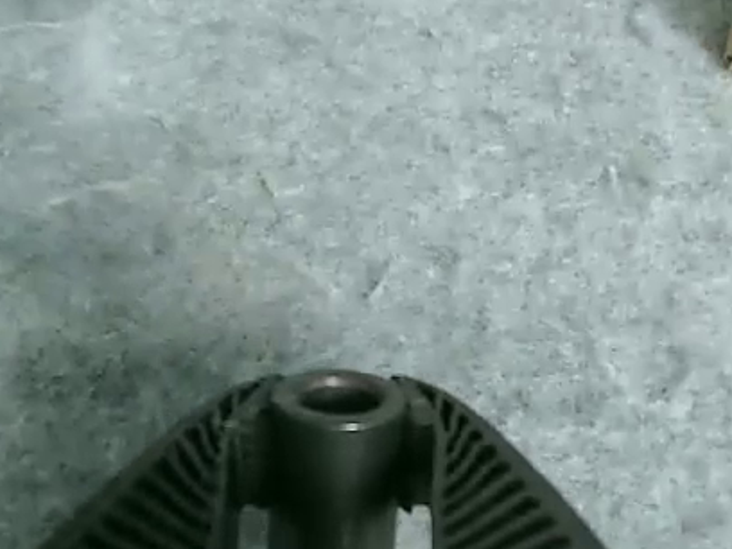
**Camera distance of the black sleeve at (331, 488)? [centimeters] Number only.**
11.1

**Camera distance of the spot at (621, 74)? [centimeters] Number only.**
23.2

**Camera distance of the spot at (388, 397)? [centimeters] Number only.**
11.8

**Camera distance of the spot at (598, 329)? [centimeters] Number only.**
19.1

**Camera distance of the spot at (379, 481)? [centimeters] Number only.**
11.3

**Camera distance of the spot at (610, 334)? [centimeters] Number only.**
19.0

